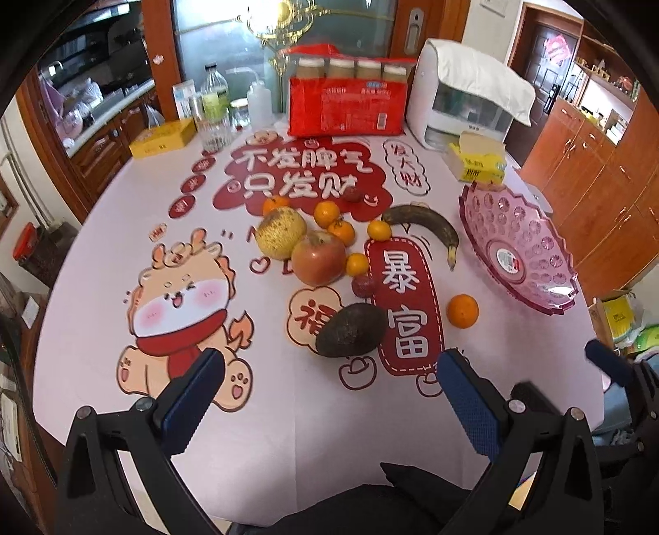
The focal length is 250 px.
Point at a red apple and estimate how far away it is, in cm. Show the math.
Location: (319, 255)
Opposite edges: (298, 278), (340, 240)
Span in the image = sqrt((340 - 298)^2 + (278 - 240)^2) = 57 px
True span ≈ 6.9 cm
Depth = focal length * true span / span in the image = 250 * 6.9 / 57 = 30.3 cm
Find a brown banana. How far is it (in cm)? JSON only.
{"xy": [399, 214], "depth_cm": 38.1}
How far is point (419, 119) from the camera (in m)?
0.501
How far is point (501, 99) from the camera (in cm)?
36.2
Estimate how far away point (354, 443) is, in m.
0.235
